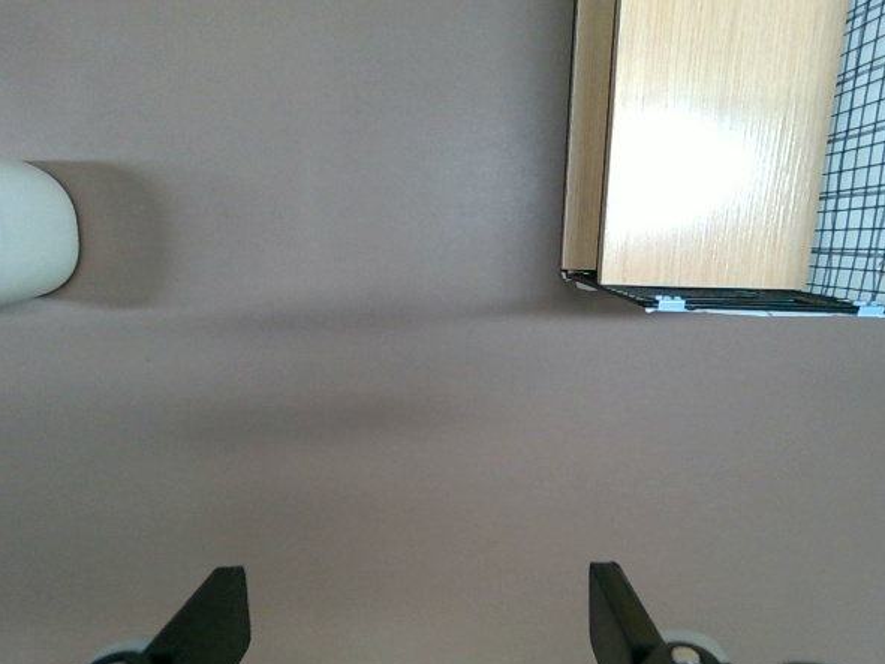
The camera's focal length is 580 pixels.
(1) Compute the x-y correction (gripper frame, no approach) needed to point the gripper at the wooden-topped crate at pixel column 722, row 152. [millimeters] Return JSON. Positive means left and down.
Solution: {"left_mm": -193, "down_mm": -167}
(2) what's the forward distance to the wooden-topped crate at pixel column 722, row 152 from the fingertips along the gripper's pointing direction
[millimeters] Return JSON.
Solution: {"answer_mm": 274}
